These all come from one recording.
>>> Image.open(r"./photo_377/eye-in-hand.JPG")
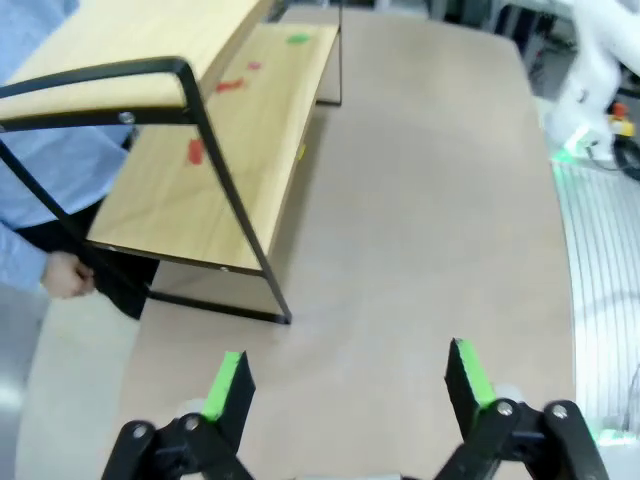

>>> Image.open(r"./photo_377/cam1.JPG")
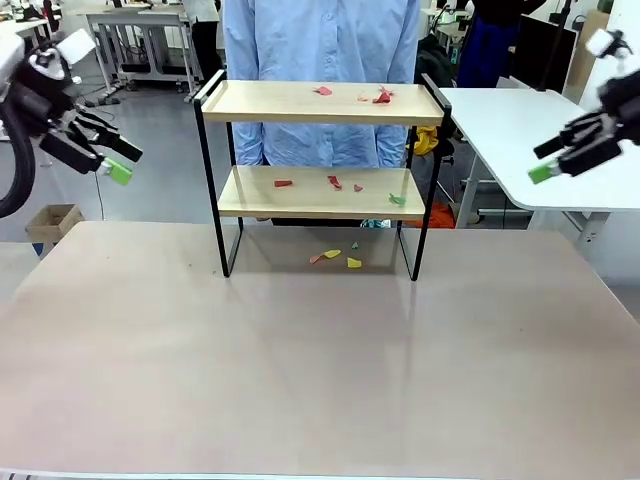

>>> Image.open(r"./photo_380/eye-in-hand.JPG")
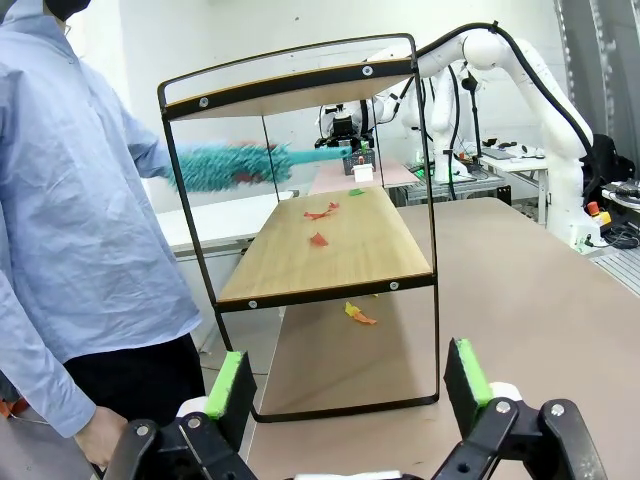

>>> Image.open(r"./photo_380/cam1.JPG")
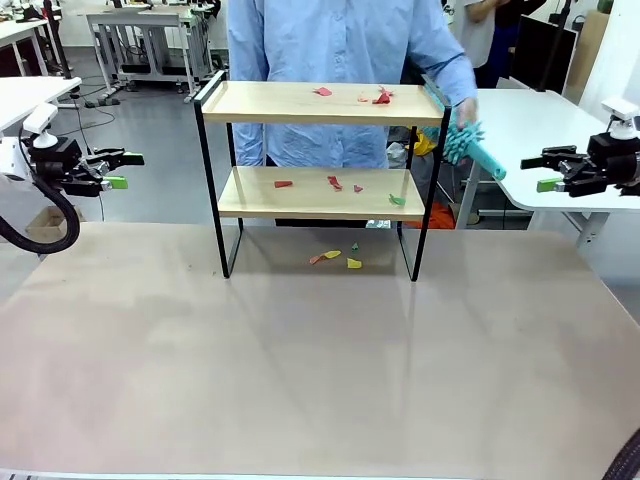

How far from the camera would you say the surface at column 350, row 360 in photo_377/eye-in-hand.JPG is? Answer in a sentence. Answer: In camera coordinates, the surface at column 350, row 360 in photo_377/eye-in-hand.JPG has a depth of 41.8 cm.
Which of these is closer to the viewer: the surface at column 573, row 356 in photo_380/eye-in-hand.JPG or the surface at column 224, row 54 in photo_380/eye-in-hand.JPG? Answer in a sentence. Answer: Of the surface at column 224, row 54 in photo_380/eye-in-hand.JPG and the surface at column 573, row 356 in photo_380/eye-in-hand.JPG, the one nearer the lens is the surface at column 573, row 356 in photo_380/eye-in-hand.JPG.
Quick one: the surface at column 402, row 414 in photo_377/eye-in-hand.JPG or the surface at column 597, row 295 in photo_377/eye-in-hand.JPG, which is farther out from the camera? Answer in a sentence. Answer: From the camera's viewpoint, the farther of the surface at column 597, row 295 in photo_377/eye-in-hand.JPG and the surface at column 402, row 414 in photo_377/eye-in-hand.JPG is the surface at column 597, row 295 in photo_377/eye-in-hand.JPG.
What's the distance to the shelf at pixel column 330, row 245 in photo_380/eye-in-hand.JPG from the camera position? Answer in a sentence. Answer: The shelf at pixel column 330, row 245 in photo_380/eye-in-hand.JPG lies at roughly 40.8 cm from the camera.
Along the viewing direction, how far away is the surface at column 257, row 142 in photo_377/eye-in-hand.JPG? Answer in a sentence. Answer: From the lens, the surface at column 257, row 142 in photo_377/eye-in-hand.JPG is about 35.9 cm away.
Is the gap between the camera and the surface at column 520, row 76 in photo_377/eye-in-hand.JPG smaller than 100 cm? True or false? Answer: true
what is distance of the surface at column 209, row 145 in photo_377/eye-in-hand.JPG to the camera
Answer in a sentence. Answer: Judging by eye, the surface at column 209, row 145 in photo_377/eye-in-hand.JPG is 16.1 cm from the camera.
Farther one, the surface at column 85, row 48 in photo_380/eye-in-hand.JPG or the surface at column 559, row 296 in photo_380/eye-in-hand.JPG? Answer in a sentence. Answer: Of the surface at column 85, row 48 in photo_380/eye-in-hand.JPG and the surface at column 559, row 296 in photo_380/eye-in-hand.JPG, the one with the larger depth is the surface at column 85, row 48 in photo_380/eye-in-hand.JPG.
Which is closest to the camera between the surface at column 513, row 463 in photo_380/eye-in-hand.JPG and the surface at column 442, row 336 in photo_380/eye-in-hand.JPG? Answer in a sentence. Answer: In the depth comparison of the surface at column 513, row 463 in photo_380/eye-in-hand.JPG and the surface at column 442, row 336 in photo_380/eye-in-hand.JPG, the closer one is the surface at column 513, row 463 in photo_380/eye-in-hand.JPG.
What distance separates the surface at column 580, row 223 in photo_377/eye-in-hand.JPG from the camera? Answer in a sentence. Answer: Judging by eye, the surface at column 580, row 223 in photo_377/eye-in-hand.JPG is 63.9 cm from the camera.
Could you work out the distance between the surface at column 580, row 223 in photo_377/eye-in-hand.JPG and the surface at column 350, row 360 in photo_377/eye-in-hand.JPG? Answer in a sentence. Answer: The vector from the surface at column 580, row 223 in photo_377/eye-in-hand.JPG to the surface at column 350, row 360 in photo_377/eye-in-hand.JPG has a length of 59.4 cm.
